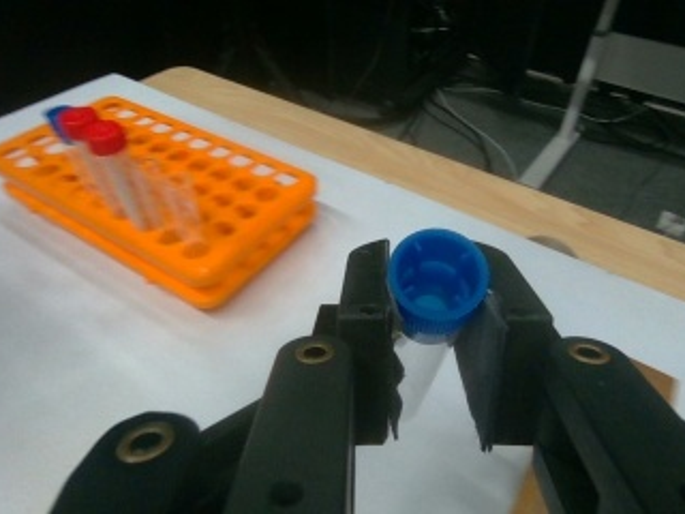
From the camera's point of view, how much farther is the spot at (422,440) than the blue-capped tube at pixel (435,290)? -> ~0.17 metres.
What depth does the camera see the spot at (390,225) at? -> ~0.38 metres.
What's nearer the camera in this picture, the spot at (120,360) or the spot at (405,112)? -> The spot at (120,360).
